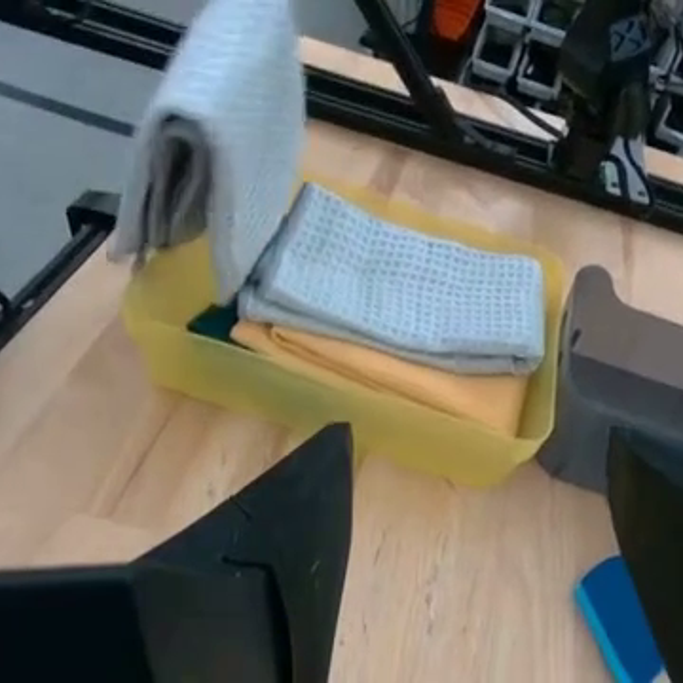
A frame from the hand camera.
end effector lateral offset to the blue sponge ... 8.9 cm to the right
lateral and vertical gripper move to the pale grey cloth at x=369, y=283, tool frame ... 5.0 cm to the left, then 4.7 cm down
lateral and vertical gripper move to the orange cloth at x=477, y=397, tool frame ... 2.0 cm to the right, then 11.0 cm down
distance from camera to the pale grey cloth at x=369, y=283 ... 40.4 cm
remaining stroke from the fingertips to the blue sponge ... 17.2 cm
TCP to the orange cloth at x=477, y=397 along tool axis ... 25.4 cm
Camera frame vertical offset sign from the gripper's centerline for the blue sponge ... down
